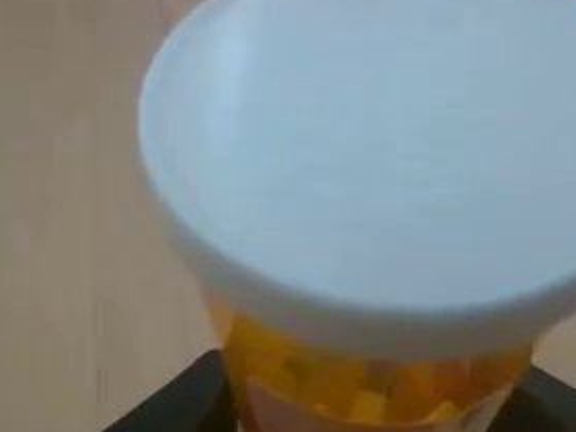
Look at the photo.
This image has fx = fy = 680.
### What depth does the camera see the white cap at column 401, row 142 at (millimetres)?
57 mm

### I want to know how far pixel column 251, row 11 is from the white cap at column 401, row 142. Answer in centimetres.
2.1 cm

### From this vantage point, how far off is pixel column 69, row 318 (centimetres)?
12.8 cm

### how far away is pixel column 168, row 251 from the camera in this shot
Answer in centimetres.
13.8 cm

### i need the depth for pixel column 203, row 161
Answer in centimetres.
5.7 cm

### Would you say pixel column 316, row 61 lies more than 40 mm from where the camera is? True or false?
True

